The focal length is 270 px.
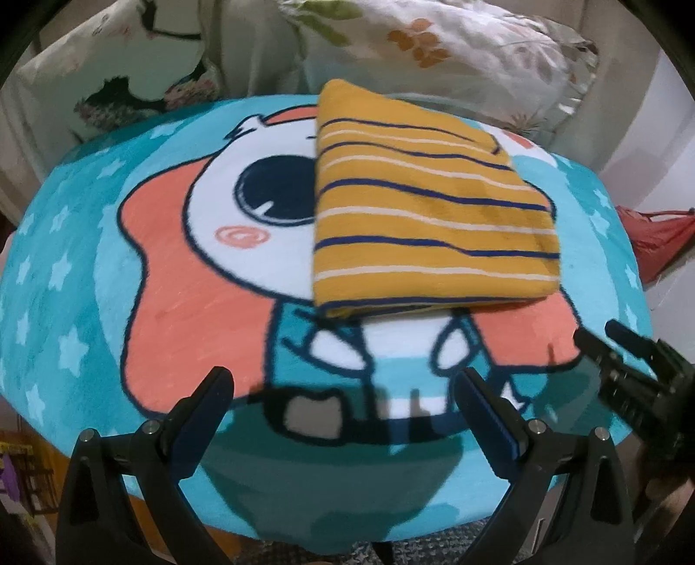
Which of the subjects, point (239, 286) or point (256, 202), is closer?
point (239, 286)

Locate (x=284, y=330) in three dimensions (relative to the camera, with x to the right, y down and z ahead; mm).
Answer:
(-42, 28, 183)

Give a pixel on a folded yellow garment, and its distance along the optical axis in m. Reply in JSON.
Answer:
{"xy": [430, 217], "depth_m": 0.183}

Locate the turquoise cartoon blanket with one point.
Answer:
[87,261]

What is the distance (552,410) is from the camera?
6.56 inches

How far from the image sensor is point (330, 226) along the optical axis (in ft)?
0.544

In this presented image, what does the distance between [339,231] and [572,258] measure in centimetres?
28.6

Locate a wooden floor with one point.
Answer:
[143, 517]

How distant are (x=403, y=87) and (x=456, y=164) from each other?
21.9 cm

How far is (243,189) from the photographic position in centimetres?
23.2

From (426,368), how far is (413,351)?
0.016 metres

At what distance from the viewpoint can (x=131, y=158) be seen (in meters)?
0.254

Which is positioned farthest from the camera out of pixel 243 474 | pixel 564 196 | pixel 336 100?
pixel 564 196

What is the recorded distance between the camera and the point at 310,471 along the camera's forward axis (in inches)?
5.72

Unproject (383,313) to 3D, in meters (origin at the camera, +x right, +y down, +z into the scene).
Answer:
(0.028, 0.016, 0.186)

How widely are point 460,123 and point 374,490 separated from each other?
0.351m

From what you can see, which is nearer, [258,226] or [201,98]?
[258,226]

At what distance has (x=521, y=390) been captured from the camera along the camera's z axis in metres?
0.174

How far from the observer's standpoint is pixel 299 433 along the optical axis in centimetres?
15.6

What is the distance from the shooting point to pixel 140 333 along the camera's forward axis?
170 mm
